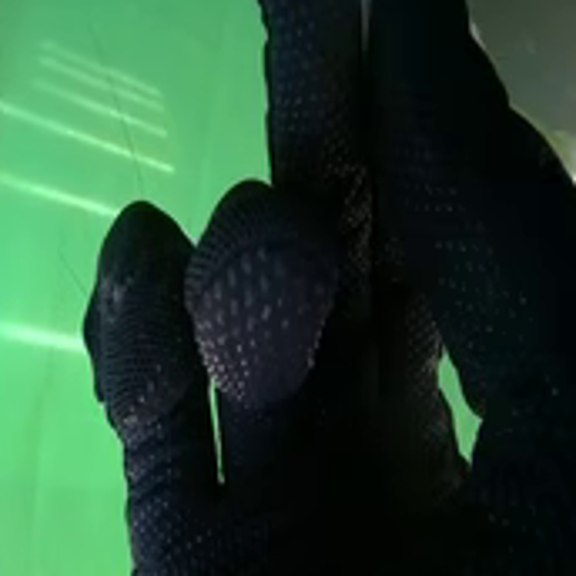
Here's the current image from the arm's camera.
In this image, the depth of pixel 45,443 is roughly 0.707 meters.
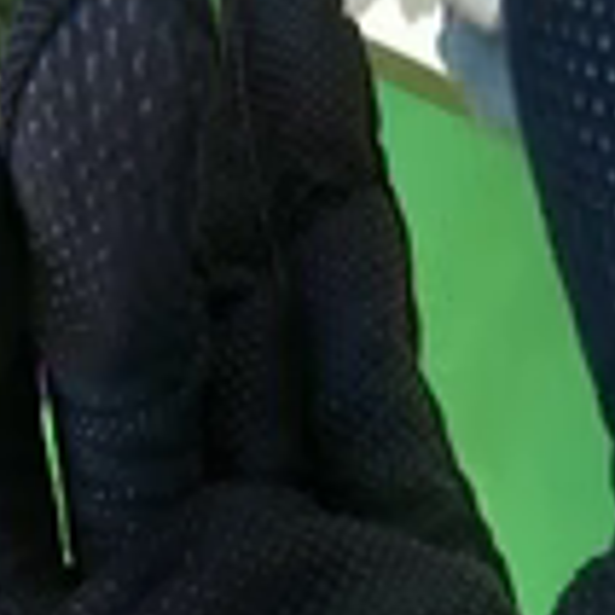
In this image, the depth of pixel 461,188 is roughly 0.759 meters.
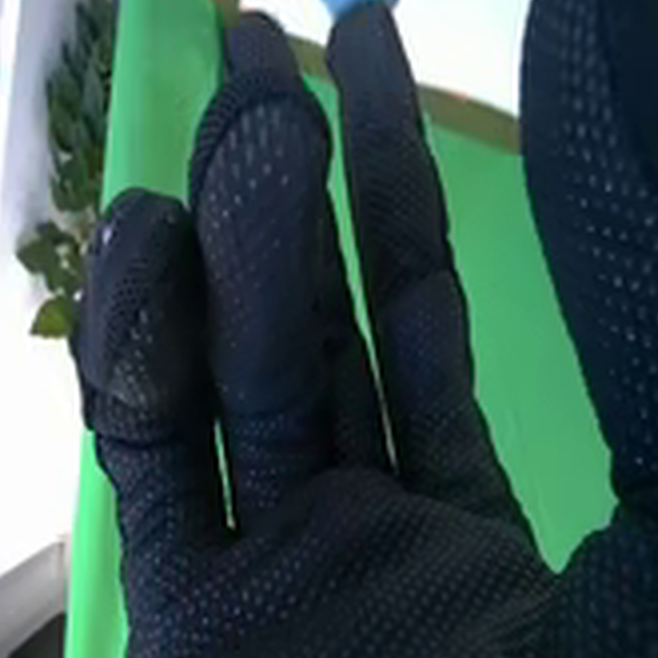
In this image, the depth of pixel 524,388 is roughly 0.699 meters.
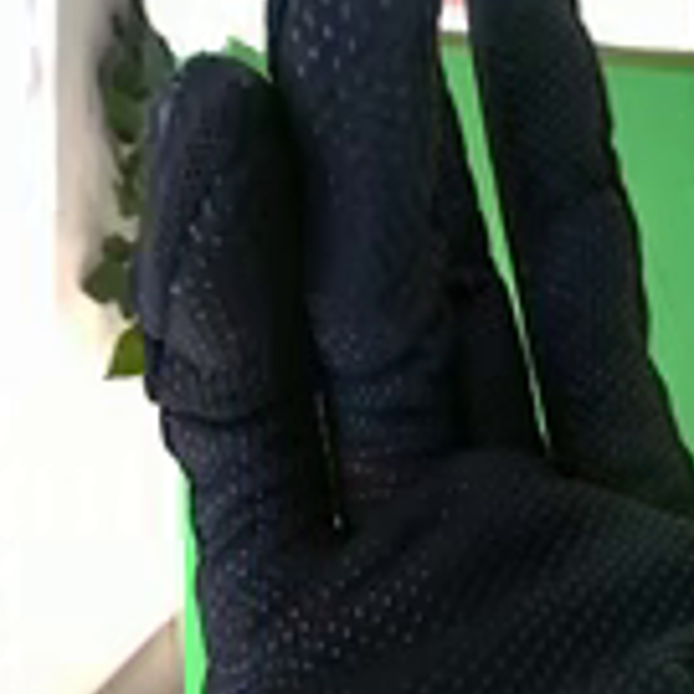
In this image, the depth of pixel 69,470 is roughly 3.134 meters.
